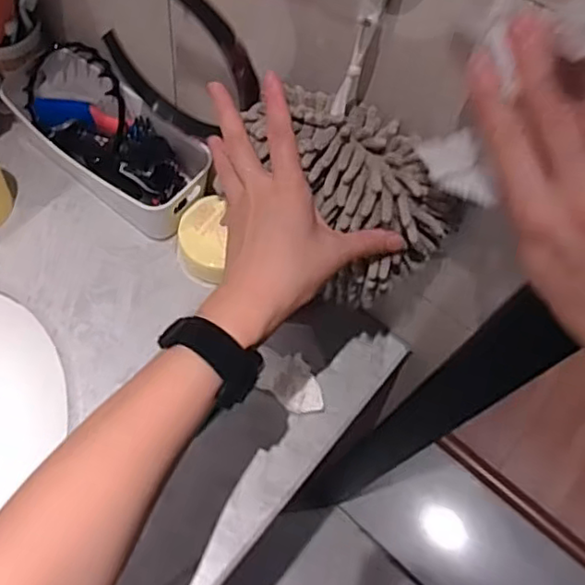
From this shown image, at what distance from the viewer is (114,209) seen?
2.179 ft

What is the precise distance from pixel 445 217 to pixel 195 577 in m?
0.357

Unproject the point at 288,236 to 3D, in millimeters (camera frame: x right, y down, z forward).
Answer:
(-6, -38, 393)

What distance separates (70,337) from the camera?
60.8cm

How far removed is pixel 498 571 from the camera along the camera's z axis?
142.4cm

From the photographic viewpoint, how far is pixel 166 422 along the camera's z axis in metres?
0.336

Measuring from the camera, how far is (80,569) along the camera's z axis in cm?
30.4

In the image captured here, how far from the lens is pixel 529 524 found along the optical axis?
1.415 m

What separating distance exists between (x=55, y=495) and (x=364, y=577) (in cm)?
113.1

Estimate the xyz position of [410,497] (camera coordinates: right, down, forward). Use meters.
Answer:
(0.207, 0.386, 1.386)

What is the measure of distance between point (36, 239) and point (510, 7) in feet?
1.720

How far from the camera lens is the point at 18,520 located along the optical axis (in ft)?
0.987

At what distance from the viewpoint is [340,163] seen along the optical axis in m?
0.409

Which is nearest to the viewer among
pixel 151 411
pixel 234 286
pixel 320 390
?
pixel 151 411

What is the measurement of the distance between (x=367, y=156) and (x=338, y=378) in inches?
10.78

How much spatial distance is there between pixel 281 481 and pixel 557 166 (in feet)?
1.250

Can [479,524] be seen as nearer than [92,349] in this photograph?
No

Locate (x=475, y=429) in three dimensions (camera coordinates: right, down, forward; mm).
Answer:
(356, 263, 1465)

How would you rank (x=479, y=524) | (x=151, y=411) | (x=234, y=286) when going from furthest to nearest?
(x=479, y=524) > (x=234, y=286) > (x=151, y=411)

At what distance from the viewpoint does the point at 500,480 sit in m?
1.435

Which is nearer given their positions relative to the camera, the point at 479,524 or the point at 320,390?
the point at 320,390

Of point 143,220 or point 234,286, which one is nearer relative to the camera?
point 234,286

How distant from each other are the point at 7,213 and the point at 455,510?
43.73 inches
